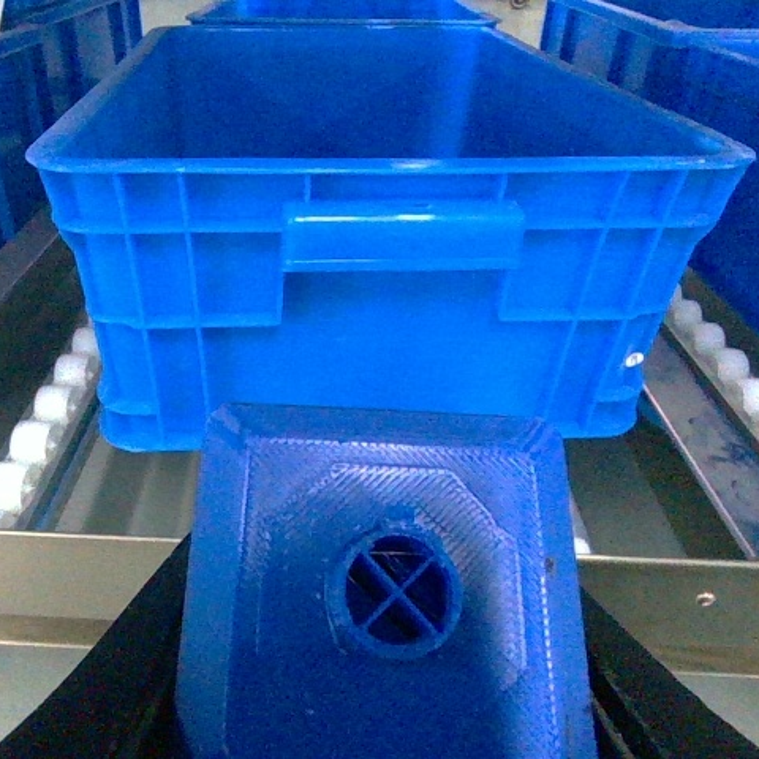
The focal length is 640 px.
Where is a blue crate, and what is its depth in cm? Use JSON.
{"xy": [304, 222], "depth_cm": 25.9}
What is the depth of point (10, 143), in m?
0.56
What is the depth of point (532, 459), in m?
0.07
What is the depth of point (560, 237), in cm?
28.4
